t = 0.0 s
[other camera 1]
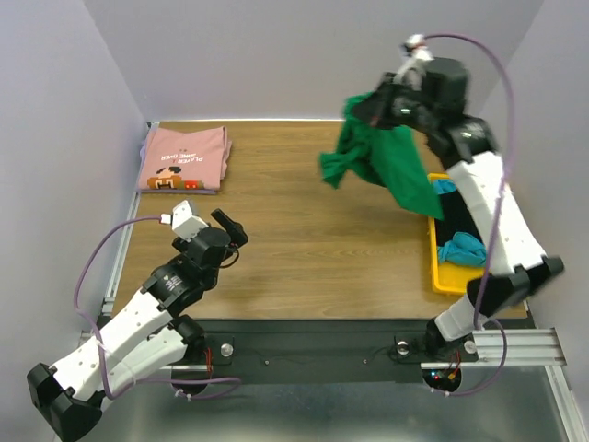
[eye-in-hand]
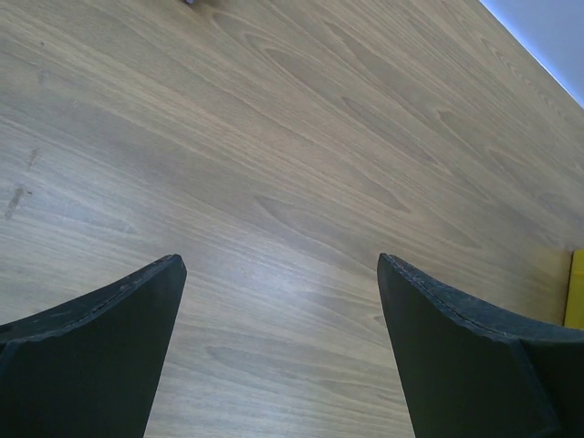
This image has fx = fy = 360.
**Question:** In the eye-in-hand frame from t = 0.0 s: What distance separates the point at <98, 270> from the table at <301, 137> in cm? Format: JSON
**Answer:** {"answer_cm": 21.6}

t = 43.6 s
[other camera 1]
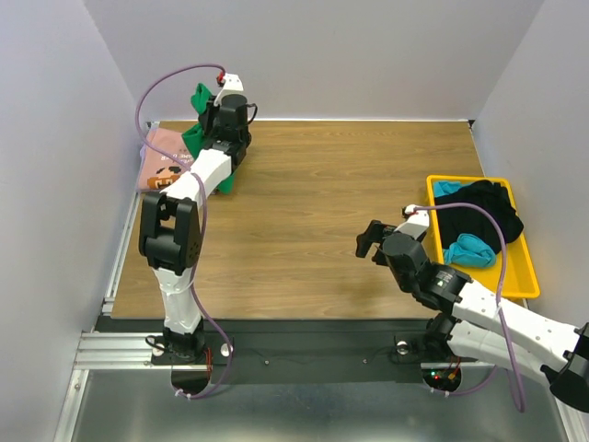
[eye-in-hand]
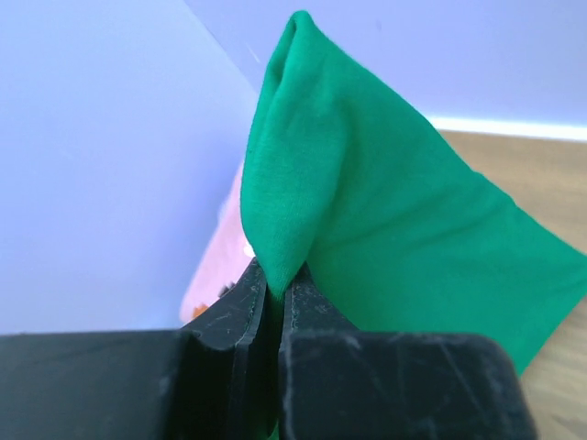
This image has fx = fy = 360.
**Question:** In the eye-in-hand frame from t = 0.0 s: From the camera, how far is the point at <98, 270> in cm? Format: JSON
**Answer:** {"answer_cm": 25.7}

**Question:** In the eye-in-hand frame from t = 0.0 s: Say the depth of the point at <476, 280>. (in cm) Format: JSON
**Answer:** {"answer_cm": 45.7}

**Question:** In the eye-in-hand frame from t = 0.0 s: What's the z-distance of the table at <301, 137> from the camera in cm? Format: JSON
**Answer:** {"answer_cm": 35.6}

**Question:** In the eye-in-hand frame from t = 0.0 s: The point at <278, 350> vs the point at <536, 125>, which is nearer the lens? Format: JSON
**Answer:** {"answer": "point at <278, 350>"}

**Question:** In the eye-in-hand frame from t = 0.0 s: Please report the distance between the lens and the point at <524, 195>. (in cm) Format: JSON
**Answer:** {"answer_cm": 53.6}

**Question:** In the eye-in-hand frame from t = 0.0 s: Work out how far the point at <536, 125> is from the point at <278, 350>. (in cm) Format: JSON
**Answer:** {"answer_cm": 56.0}

